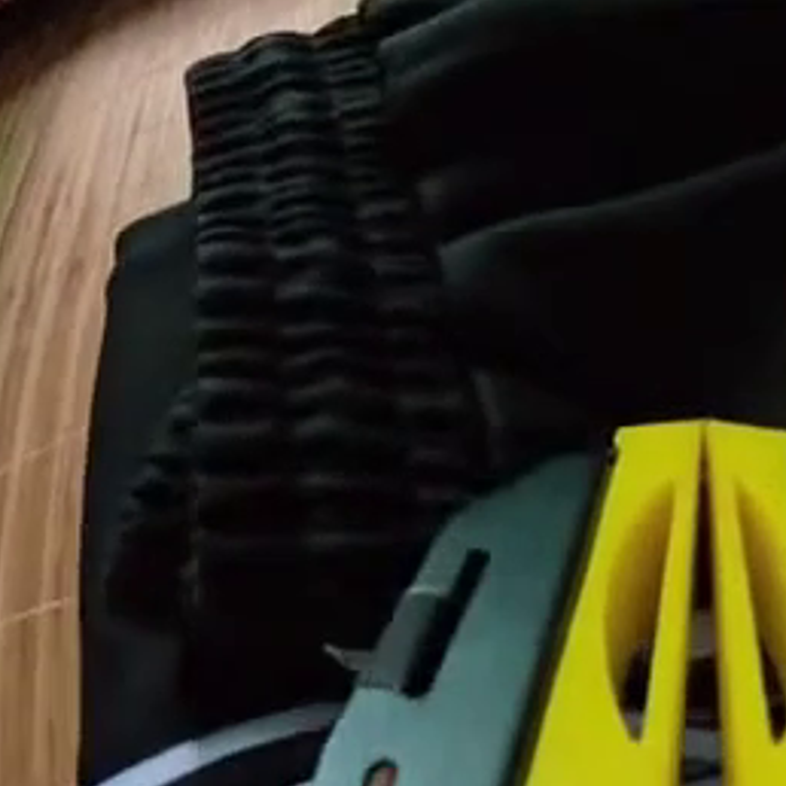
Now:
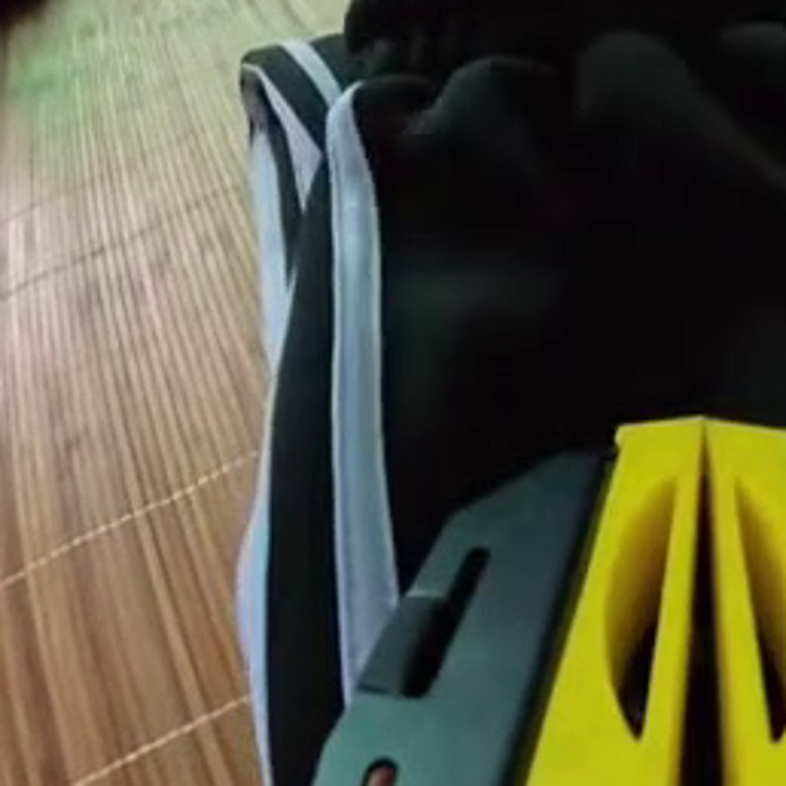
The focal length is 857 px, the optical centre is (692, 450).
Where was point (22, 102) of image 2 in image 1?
out of view
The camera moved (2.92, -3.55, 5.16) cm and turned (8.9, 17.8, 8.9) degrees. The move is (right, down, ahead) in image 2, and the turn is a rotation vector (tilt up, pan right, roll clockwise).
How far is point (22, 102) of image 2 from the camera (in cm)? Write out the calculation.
In image 1: out of view, so can't triangulate
Depth by eye ≈ 36.1 cm
